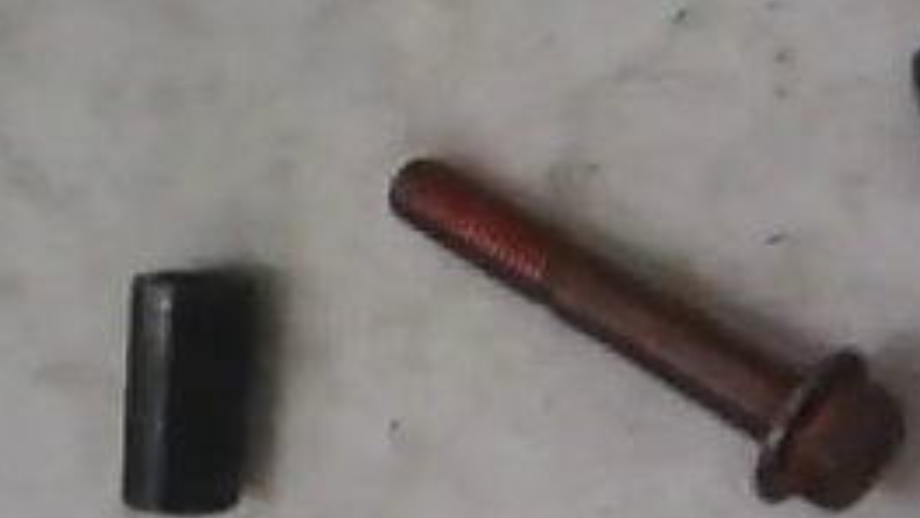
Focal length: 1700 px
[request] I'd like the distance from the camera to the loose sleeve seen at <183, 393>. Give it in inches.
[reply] 9.8 inches
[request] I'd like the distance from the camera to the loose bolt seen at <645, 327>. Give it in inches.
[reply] 8.4 inches
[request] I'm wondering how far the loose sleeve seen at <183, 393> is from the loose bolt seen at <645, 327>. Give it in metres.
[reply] 0.072 metres
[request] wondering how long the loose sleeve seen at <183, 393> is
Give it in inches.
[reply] 1.4 inches
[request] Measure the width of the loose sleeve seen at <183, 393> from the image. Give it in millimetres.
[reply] 19 millimetres
